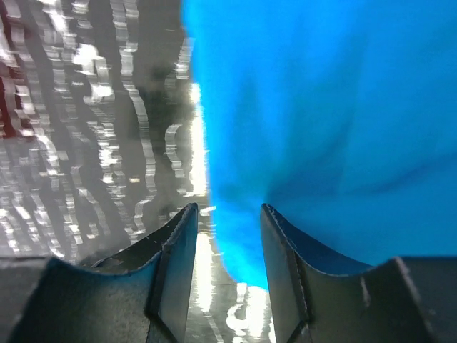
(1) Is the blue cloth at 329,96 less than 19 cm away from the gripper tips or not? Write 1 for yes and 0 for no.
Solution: 1
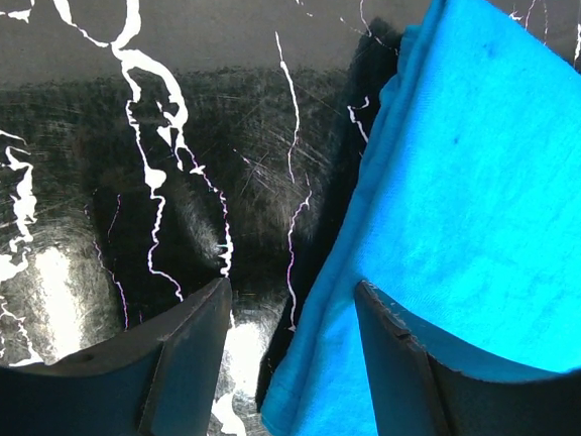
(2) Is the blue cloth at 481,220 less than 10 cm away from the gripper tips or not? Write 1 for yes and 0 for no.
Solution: 1
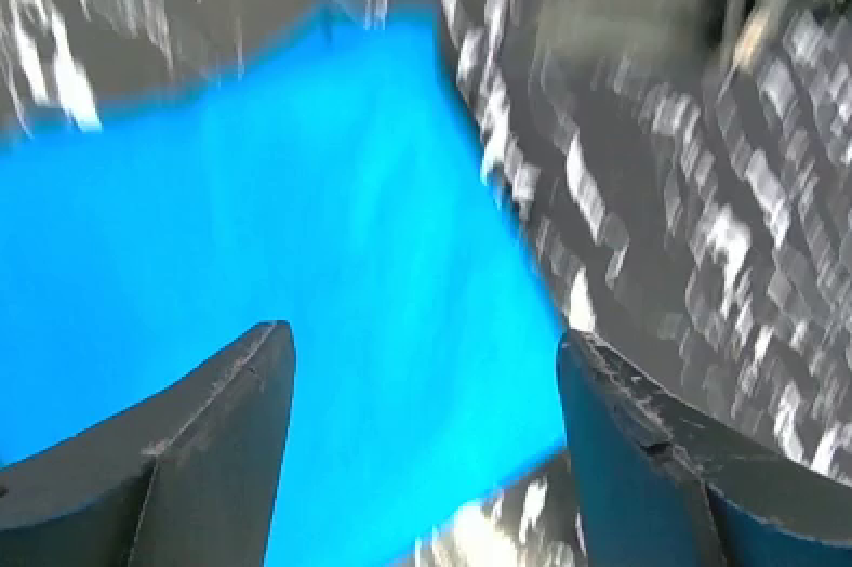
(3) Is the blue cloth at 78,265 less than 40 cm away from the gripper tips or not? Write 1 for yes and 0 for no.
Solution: 1
